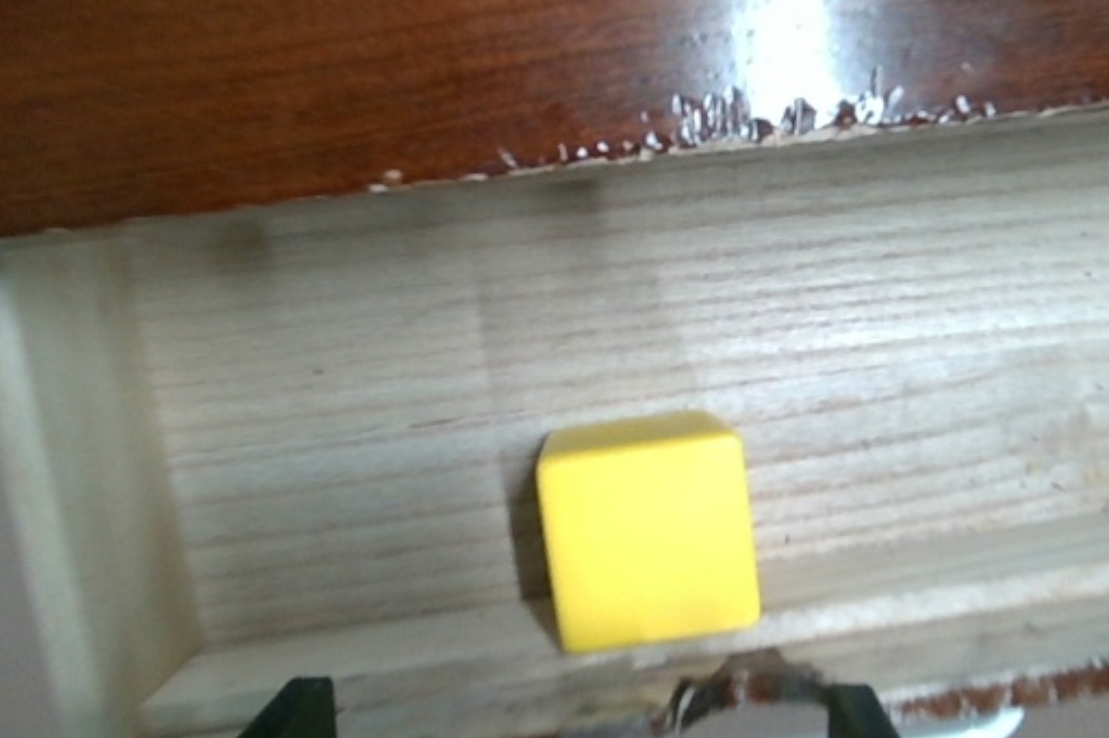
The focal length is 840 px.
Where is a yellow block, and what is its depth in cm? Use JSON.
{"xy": [643, 498], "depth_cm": 20.7}
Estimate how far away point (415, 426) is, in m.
0.245
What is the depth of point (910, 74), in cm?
16.0
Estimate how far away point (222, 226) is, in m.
0.234
